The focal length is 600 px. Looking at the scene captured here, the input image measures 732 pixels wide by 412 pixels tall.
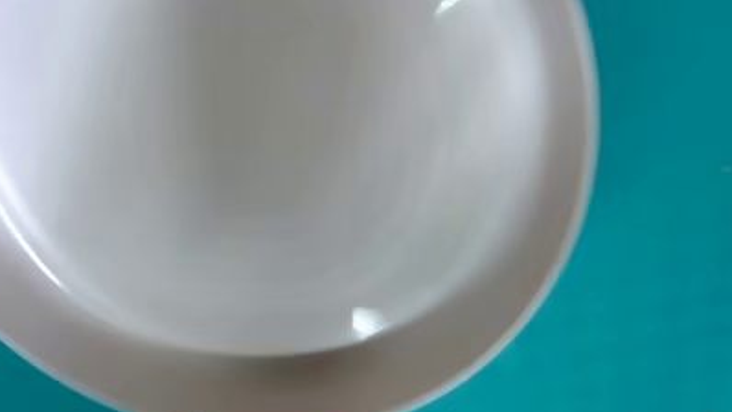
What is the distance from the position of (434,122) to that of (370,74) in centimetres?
2.3

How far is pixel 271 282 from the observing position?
0.655 ft

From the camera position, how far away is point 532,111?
169mm

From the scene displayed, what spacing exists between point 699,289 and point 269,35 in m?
0.17

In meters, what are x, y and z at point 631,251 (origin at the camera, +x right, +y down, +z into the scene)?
(0.090, 0.015, 0.195)

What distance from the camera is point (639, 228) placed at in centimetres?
19.1

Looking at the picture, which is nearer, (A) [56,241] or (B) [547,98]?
(B) [547,98]

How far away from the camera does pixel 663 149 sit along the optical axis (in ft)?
0.58

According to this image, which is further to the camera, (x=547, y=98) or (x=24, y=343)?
(x=24, y=343)

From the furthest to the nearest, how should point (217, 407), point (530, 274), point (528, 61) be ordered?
point (217, 407)
point (530, 274)
point (528, 61)

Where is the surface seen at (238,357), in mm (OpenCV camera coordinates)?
(-44, 53, 209)

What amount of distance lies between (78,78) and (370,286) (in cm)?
10.5

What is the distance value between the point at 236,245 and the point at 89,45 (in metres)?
0.07

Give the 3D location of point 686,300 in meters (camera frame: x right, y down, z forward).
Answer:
(0.116, 0.034, 0.204)

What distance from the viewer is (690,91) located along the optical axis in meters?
0.17

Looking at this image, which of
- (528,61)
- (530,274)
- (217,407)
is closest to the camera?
(528,61)

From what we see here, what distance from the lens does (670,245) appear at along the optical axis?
194 millimetres

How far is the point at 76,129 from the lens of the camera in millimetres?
178

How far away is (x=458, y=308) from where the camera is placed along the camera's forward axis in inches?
7.70

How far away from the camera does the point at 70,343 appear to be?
203mm

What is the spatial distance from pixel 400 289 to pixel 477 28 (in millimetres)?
86

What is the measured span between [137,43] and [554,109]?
116 mm

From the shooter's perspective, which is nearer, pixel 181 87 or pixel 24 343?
pixel 181 87
